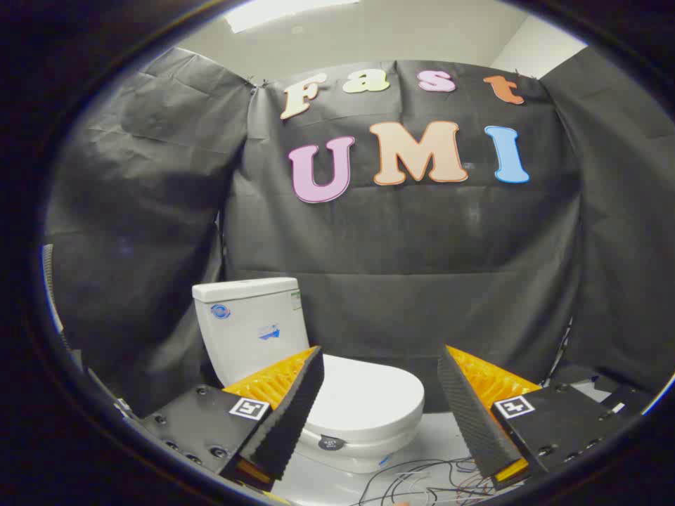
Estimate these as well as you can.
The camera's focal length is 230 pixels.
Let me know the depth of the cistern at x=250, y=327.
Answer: 22.5 inches.
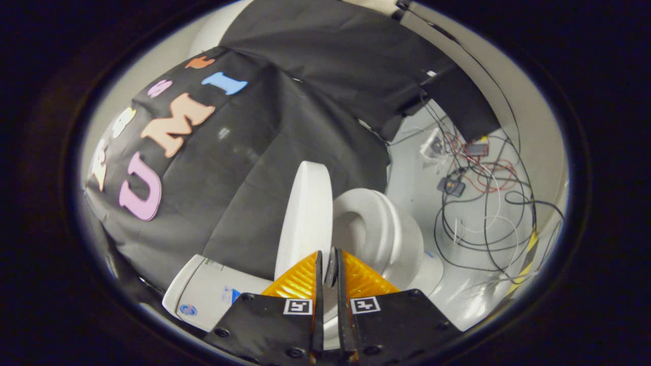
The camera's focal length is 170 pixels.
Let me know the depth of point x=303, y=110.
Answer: 29.9 inches.
